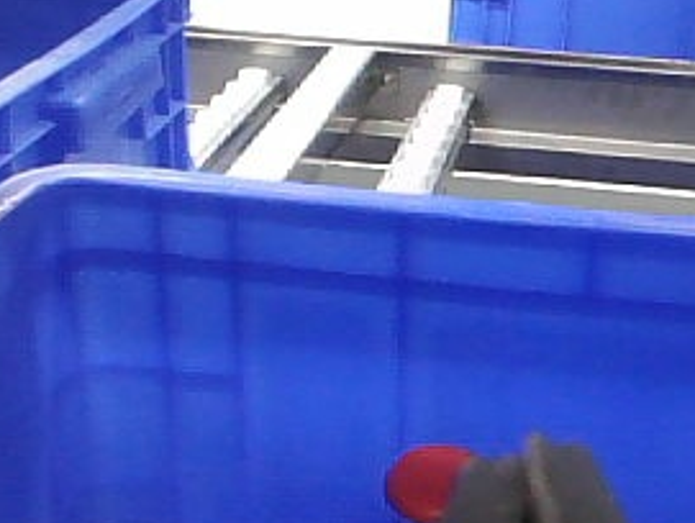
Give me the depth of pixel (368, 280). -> 45.8 cm
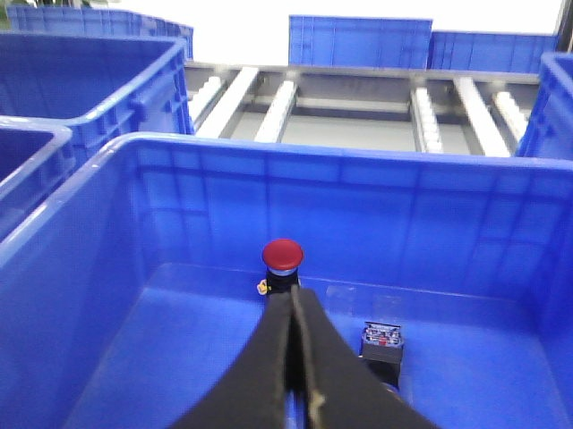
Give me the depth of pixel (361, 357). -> 37.5 cm
